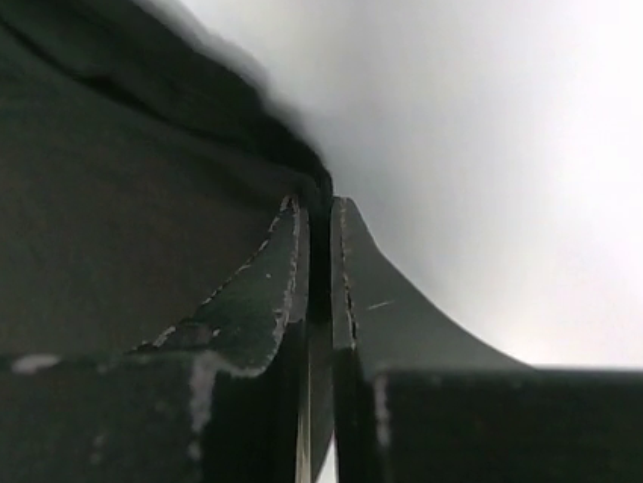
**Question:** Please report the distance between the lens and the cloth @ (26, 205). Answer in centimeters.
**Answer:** 20.7 centimeters

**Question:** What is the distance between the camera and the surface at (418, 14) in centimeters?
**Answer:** 16.3 centimeters

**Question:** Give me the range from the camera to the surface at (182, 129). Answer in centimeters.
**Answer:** 18.7 centimeters

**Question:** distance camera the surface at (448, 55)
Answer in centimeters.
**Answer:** 16.4 centimeters

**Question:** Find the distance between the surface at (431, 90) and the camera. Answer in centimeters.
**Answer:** 16.8 centimeters

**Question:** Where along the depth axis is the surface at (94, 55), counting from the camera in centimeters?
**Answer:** 18.2 centimeters

